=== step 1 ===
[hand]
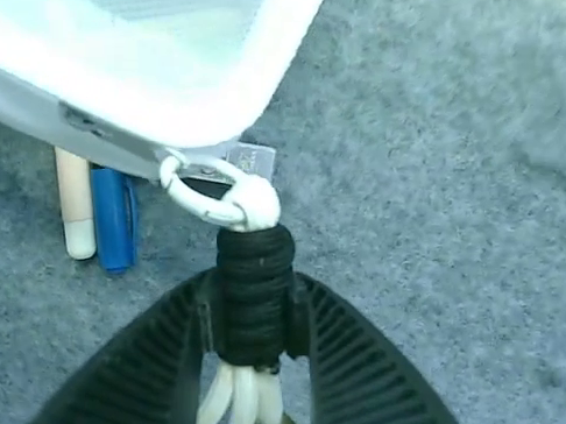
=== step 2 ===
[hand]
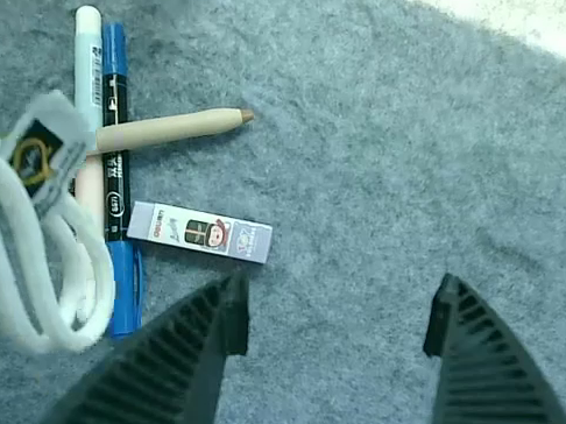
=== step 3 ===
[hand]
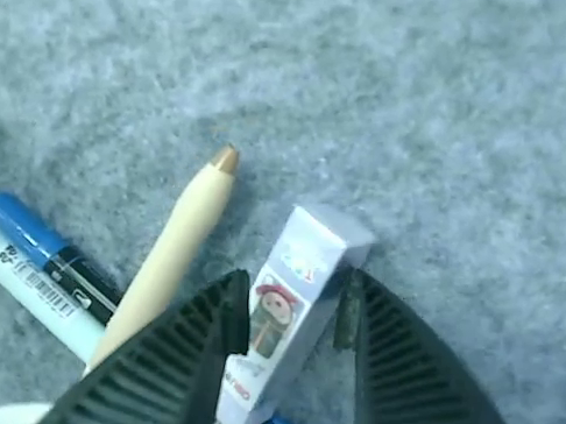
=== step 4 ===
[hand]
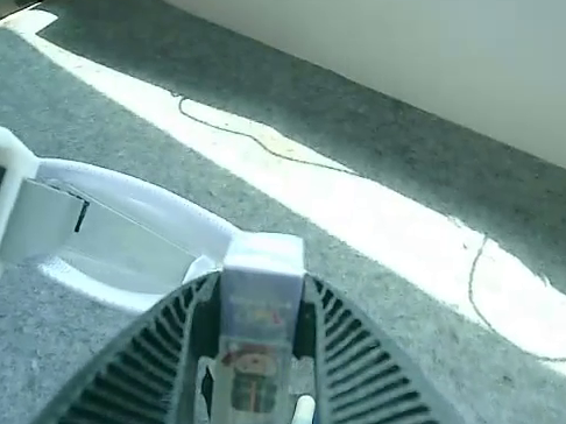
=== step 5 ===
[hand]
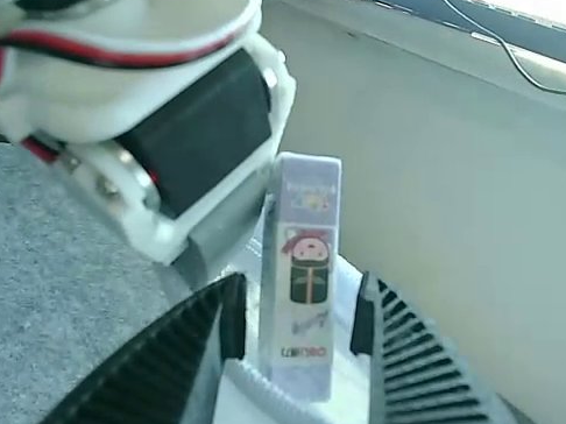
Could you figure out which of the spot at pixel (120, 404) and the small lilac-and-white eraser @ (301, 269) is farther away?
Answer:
The small lilac-and-white eraser @ (301, 269).
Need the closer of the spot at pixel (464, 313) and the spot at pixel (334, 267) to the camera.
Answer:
The spot at pixel (334, 267).
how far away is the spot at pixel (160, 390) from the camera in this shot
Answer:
3.5 inches.
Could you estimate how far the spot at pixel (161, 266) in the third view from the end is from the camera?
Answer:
5.1 inches.
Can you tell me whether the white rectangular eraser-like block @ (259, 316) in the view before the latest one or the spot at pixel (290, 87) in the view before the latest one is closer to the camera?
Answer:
The white rectangular eraser-like block @ (259, 316) in the view before the latest one.
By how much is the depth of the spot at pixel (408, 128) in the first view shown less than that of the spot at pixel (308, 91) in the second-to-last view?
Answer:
12.3 inches.
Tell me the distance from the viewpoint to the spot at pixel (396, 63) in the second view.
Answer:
9.8 inches.
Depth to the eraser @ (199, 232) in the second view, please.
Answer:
8.7 inches.
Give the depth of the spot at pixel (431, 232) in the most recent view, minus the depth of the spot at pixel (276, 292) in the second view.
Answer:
10.7 inches.
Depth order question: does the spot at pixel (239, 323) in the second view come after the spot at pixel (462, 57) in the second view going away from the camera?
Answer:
No.
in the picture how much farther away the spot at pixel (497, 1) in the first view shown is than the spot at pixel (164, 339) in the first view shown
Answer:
4.1 inches.
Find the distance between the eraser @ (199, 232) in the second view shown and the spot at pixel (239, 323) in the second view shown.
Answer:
4.2 inches.
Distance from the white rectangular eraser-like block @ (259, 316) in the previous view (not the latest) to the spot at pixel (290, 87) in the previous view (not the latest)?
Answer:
17.1 inches.
